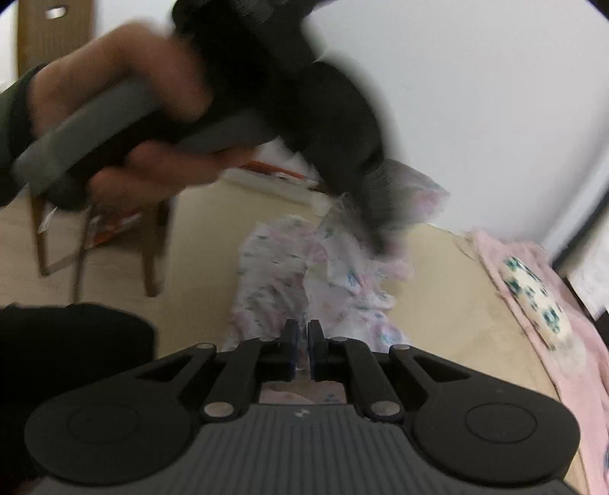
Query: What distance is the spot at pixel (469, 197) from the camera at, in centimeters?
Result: 42.2 centimeters
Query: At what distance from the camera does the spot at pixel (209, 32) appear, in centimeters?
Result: 7.0 centimeters
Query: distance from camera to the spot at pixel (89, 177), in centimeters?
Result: 9.0 centimeters
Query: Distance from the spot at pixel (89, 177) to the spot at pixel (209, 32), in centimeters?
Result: 7.5 centimeters
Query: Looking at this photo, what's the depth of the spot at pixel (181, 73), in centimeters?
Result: 7.5 centimeters
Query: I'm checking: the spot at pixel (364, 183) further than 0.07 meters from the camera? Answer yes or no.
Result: yes
